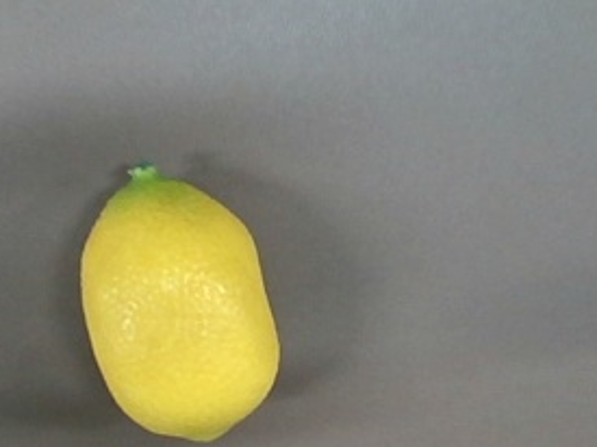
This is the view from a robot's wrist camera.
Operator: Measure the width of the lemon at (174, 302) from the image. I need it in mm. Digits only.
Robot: 56
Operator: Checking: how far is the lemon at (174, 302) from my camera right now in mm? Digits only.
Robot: 249
